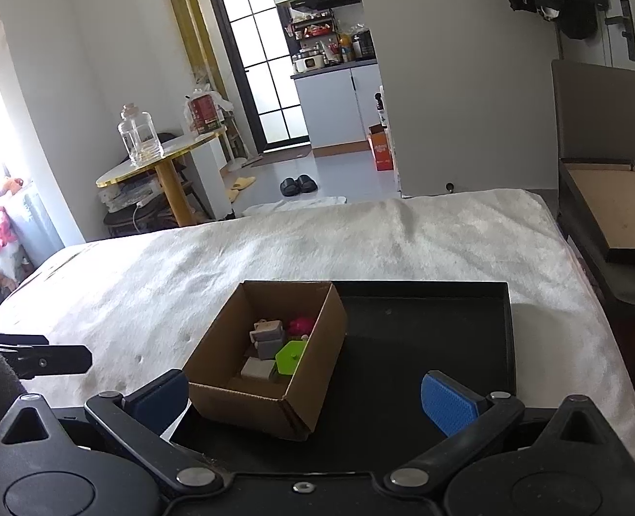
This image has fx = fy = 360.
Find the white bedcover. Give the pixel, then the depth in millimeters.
(391, 242), 721 mm
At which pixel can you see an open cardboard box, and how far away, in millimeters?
(241, 403), 354 mm
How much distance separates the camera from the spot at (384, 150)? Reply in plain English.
Roughly 2263 mm from the viewpoint.
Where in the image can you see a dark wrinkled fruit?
I can't tell, because I don't see any dark wrinkled fruit.
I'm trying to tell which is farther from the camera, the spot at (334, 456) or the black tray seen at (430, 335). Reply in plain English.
The black tray seen at (430, 335) is further.
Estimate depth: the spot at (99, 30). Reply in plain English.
I'd estimate 1477 mm.
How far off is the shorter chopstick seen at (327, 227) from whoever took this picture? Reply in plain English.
I don't see the shorter chopstick anywhere in the frame.
